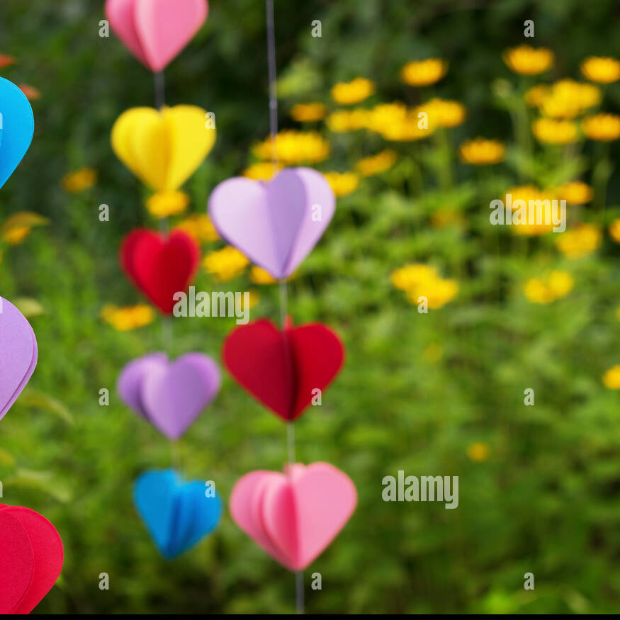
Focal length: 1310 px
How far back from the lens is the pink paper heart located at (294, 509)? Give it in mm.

Relative to the camera, the pink paper heart located at (294, 509) sits at a depth of 782 mm.

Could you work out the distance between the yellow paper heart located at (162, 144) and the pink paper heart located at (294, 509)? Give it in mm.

The vector from the yellow paper heart located at (162, 144) to the pink paper heart located at (294, 509) has a length of 285 mm.

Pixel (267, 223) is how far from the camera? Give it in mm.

The z-distance from the camera to pixel (267, 223) is 775 mm.

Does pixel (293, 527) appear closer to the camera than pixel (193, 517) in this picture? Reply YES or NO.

YES

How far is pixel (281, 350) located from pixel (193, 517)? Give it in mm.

The estimated distance from pixel (193, 517) to pixel (281, 350) is 204 mm.

